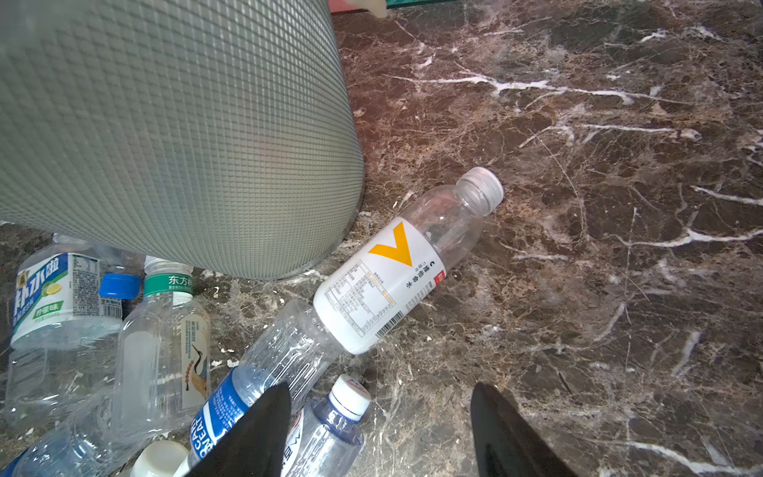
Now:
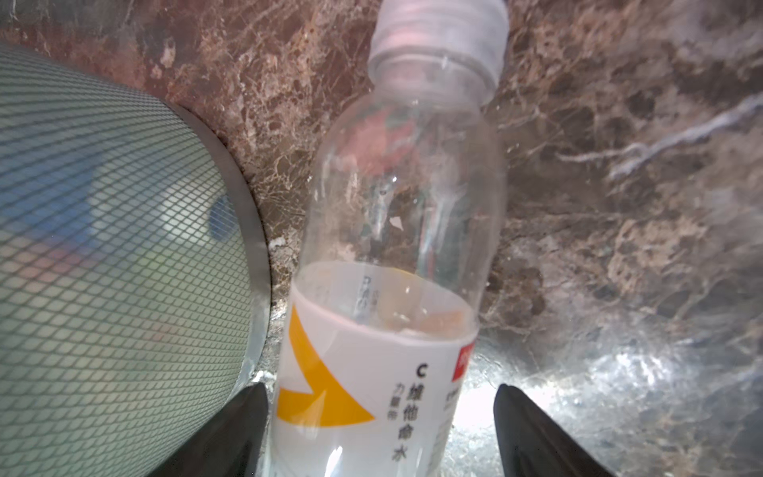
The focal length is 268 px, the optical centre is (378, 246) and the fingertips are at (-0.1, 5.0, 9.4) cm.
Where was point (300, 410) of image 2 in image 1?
[384, 251]
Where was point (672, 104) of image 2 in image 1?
[538, 245]
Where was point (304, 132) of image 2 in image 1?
[406, 179]
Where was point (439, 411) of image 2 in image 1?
[429, 279]
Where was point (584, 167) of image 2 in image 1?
[506, 250]
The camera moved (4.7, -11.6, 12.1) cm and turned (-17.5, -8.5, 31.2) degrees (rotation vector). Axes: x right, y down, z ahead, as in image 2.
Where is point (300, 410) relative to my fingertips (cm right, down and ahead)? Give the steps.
Same point in image 1: (384, 251)
Lens distortion: small
Corrected for the turn = (384, 251) rotated by (17.5, 8.5, -31.2) degrees = (403, 155)
Parallax in y = 155 − 410 = -255 px
Pixels from centre = 155 − 246 = -91 px
Depth = (focal length × move down − pixels from centre × move ahead) / parallax = (268 × (-11.6) − (-91) × 12.1) / (-255) = (-3108.8 − (-1101.1)) / (-255) = -2007.7 / (-255) = 7.9 cm
Right of the camera ≈ -2.3 cm
Down from the camera ≈ 4.5 cm
Offset = (right, down, depth) − fingertips = (-2.3, 4.5, 7.9) − (-0.1, 5.0, 9.4) = (-2.2, -0.5, -1.5) cm
Between the fingers? maybe
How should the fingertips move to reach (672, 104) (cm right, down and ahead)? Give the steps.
Same point in image 1: (538, 245)
Lens distortion: small
Corrected for the turn = (538, 245) rotated by (17.5, 8.5, -31.2) degrees = (563, 43)
Parallax in x = 563 − 672 = -109 px
Pixels from centre = 563 − 378 = 185 px
Depth = (focal length × move right − pixels from centre × move ahead) / parallax = (268 × 4.7 − 185 × 12.1) / (-109) = (1259.6 − 2238.5) / (-109) = -978.9 / (-109) = 9.0 cm
Right of the camera ≈ 9.9 cm
Down from the camera ≈ -4.5 cm
Offset = (right, down, depth) − fingertips = (9.9, -4.5, 9.0) − (-0.1, 5.0, 9.4) = (10.0, -9.5, -0.4) cm
Between the fingers? no
